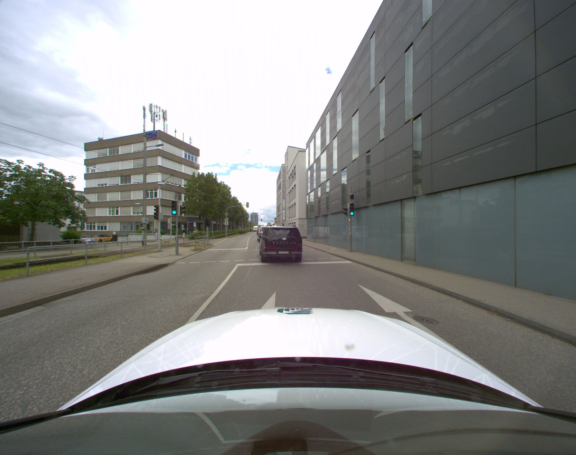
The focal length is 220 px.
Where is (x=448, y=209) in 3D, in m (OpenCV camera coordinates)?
(5.38, -0.56, 7.40)

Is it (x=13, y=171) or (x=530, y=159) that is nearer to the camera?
(x=530, y=159)

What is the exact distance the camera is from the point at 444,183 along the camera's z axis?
7.42 meters

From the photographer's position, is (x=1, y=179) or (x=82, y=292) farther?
(x=1, y=179)

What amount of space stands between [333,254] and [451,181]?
742cm

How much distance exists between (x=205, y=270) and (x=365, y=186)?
9.94m

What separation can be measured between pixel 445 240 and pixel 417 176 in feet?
9.40

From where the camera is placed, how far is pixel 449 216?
7.43 m

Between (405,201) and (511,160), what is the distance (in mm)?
4354

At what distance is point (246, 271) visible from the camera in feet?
26.3

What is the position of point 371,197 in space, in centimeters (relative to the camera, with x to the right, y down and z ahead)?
(451, -158, 1217)

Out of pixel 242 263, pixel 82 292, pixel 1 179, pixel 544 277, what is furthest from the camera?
pixel 1 179

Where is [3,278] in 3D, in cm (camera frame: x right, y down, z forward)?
(-885, 157, 661)

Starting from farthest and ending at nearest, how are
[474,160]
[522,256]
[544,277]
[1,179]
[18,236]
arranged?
[18,236]
[1,179]
[474,160]
[522,256]
[544,277]

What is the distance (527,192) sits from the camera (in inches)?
205

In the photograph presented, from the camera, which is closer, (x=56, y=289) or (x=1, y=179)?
(x=56, y=289)

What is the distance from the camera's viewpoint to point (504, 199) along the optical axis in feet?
18.7

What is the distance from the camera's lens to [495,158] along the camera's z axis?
5.82 m

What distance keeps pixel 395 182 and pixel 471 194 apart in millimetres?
3697

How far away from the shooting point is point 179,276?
7363 millimetres

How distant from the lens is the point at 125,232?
151 ft

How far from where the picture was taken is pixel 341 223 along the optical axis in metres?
17.2

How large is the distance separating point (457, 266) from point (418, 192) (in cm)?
322
